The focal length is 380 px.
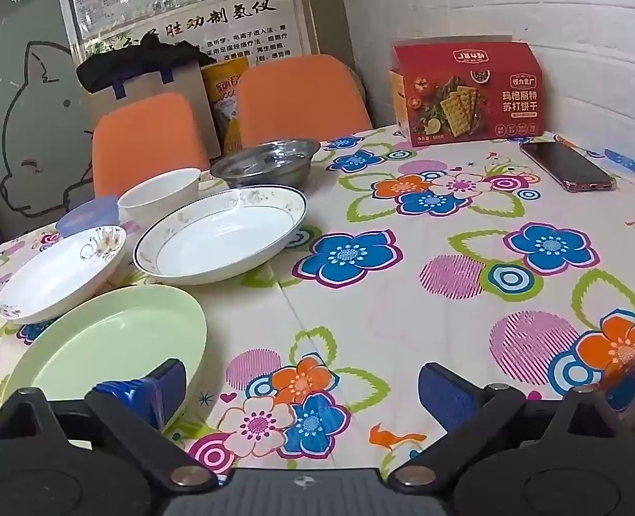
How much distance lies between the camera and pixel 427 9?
2.546ft

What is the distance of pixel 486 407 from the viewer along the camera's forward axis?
79mm

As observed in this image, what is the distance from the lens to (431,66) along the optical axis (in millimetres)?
502

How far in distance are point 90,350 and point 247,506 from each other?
29.6 cm

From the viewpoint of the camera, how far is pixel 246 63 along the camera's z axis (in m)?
1.370

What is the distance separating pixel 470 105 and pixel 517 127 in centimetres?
9.2

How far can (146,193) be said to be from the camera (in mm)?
503

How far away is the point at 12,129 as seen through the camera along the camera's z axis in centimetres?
127.8

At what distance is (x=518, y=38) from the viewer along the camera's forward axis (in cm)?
53.0

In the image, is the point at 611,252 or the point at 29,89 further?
the point at 29,89

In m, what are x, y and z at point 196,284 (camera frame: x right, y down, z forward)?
(-0.100, 0.022, 0.309)

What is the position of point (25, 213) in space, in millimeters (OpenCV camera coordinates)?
(-1426, -231, 1479)

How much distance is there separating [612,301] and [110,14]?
1726 mm

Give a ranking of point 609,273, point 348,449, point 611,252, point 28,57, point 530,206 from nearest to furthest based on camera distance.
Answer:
point 348,449 < point 609,273 < point 611,252 < point 530,206 < point 28,57

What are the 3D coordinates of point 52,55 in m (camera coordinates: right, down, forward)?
(-1.118, -0.881, 1.181)

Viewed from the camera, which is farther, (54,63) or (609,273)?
(54,63)

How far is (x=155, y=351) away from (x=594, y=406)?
0.277 m

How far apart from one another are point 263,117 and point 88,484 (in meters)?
1.103

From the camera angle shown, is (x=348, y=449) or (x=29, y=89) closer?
(x=348, y=449)

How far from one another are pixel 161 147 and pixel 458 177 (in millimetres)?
853

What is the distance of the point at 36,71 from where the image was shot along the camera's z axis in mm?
1192

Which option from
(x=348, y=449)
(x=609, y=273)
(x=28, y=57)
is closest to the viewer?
(x=348, y=449)

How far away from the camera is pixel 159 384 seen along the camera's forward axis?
0.351 feet
